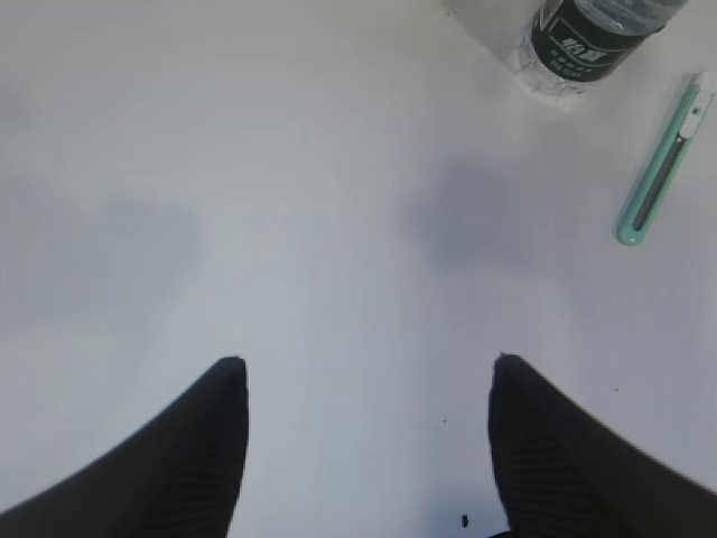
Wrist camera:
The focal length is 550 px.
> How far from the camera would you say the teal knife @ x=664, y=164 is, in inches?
13.9 inches
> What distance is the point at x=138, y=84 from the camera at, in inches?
13.6 inches
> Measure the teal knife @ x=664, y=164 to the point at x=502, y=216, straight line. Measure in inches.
4.3 inches
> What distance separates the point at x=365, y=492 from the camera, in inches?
12.6 inches
